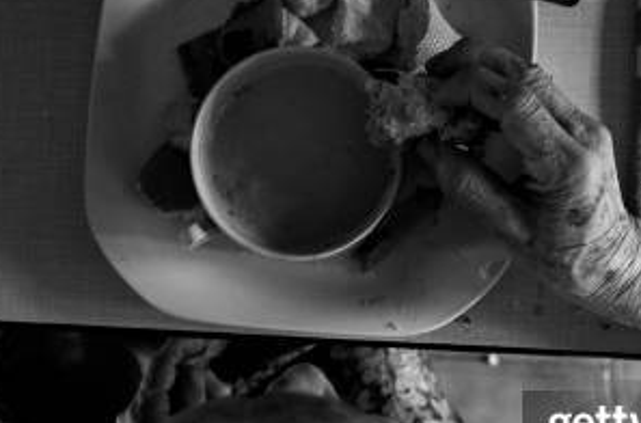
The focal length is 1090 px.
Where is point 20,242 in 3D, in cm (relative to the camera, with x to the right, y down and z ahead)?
(-20, 2, 76)

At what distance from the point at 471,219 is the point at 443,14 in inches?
5.2

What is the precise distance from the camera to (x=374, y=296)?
0.71m

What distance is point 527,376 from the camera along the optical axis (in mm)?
1263

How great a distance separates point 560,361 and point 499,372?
7 centimetres

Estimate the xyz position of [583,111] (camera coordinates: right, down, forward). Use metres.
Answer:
(0.17, -0.07, 0.70)

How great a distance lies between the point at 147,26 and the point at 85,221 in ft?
0.45

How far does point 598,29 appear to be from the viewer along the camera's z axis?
0.73 metres

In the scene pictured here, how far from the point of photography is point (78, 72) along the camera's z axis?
755mm

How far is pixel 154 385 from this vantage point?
2.80 feet

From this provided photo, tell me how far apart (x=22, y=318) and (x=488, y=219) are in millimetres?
327

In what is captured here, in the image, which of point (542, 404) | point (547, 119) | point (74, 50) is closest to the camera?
point (547, 119)

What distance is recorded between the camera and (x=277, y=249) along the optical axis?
68cm

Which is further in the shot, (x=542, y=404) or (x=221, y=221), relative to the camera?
(x=542, y=404)

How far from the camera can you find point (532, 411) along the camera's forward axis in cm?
127

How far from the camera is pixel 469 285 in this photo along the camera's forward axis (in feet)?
2.28

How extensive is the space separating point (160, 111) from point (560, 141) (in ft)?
0.86

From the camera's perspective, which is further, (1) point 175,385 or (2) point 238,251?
(1) point 175,385

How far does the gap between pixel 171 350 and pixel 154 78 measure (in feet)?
0.79

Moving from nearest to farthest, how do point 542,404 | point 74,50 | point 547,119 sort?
point 547,119 < point 74,50 < point 542,404

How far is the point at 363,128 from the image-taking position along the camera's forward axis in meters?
0.67

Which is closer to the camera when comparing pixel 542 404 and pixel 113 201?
pixel 113 201

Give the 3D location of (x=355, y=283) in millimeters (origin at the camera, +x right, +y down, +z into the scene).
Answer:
(23, 47, 710)
